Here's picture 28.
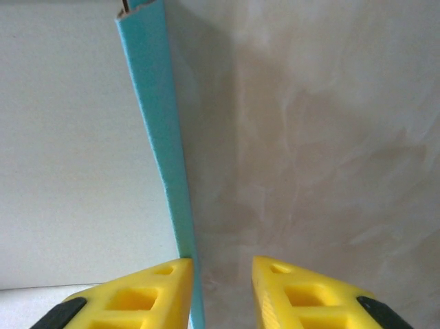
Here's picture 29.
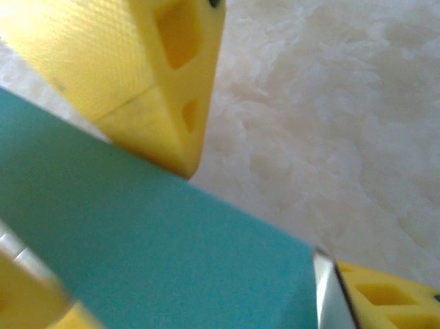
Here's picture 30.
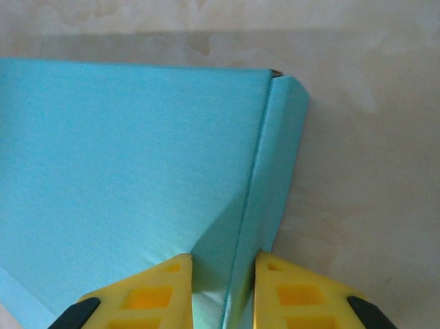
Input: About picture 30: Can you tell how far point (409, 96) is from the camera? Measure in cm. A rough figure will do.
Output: It's about 8 cm away.
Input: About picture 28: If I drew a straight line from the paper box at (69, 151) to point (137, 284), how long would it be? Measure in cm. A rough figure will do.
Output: I get 5 cm.
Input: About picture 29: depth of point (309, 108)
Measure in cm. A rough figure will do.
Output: Somewhere near 22 cm.
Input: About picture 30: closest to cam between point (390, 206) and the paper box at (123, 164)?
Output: Point (390, 206) is in front.
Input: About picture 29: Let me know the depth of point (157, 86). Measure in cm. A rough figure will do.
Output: The depth is 4 cm.
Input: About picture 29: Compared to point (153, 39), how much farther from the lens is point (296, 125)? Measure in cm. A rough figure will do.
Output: Estimated 17 cm.
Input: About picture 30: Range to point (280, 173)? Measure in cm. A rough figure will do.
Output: The depth is 9 cm.
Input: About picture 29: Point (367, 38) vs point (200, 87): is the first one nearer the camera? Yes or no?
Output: No
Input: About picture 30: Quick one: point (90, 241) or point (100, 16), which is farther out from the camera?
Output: Point (100, 16), it's more distant.
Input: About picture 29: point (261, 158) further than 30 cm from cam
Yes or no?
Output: No
